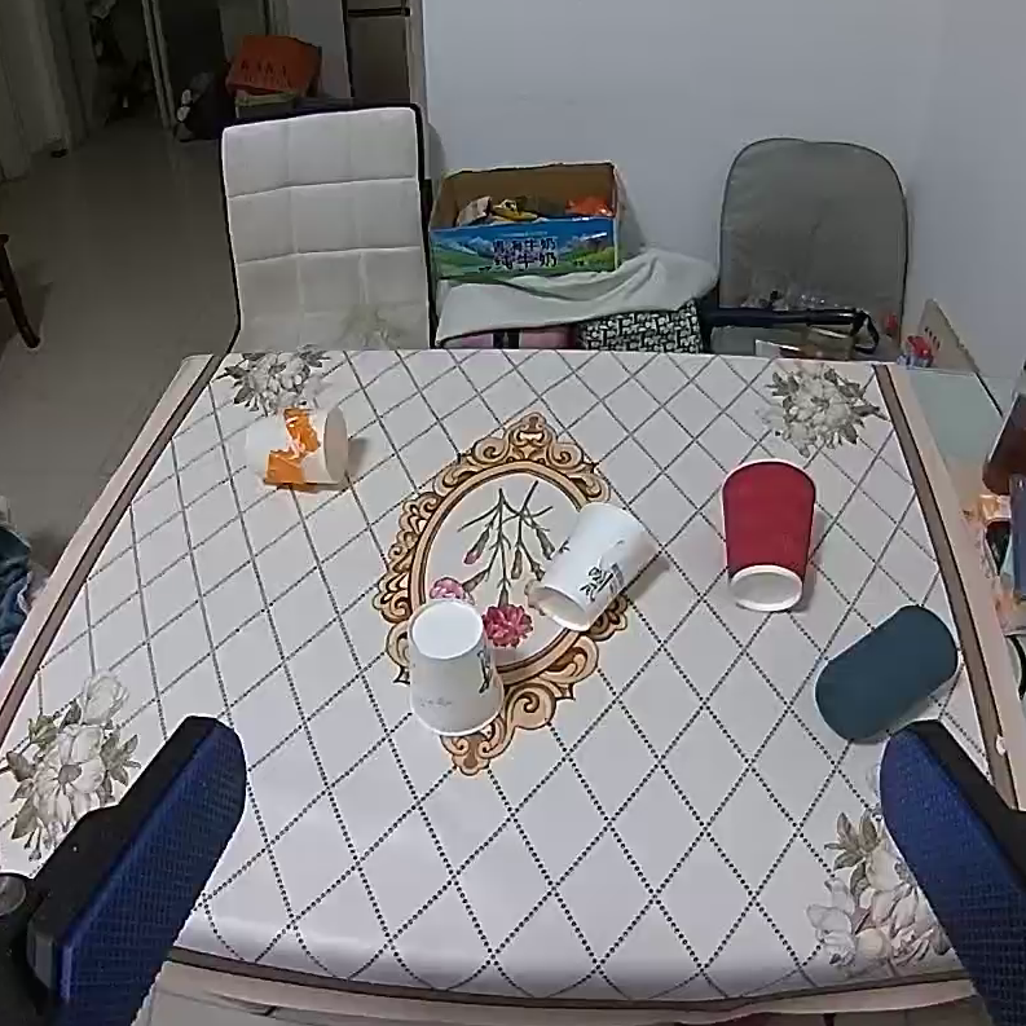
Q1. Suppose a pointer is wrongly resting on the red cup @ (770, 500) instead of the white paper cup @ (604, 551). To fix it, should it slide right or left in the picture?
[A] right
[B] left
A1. [B]

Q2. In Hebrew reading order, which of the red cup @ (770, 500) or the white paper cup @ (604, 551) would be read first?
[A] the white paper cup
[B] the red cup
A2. [B]

